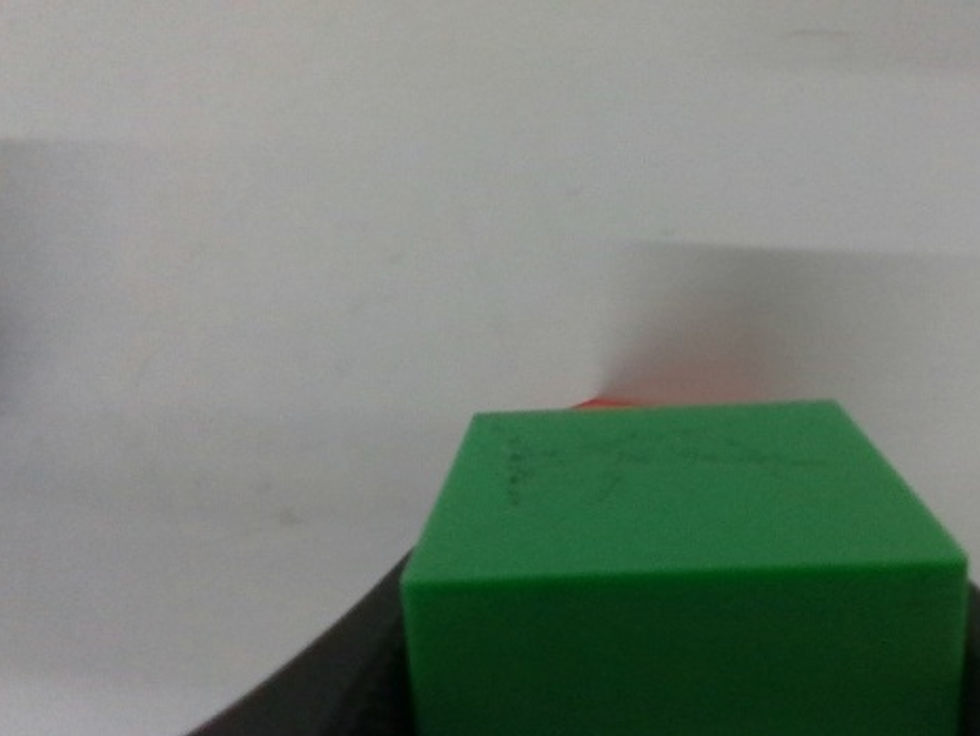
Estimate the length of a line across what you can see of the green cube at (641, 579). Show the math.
Real size: about 5.4 cm
Endpoints: (402, 579), (966, 579)
Size in pixels = 966 - 402 = 564 px
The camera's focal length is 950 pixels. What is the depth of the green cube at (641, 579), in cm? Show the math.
Distance = focal length * real size / size in pixels = 950 * 5.4 / 564 = 9.1 cm
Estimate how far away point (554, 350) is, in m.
0.28
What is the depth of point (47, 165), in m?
0.29
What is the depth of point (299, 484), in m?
0.29
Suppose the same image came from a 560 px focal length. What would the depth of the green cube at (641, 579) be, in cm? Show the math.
Distance = focal length * real size / size in pixels = 560 * 5.4 / 564 = 5.4 cm
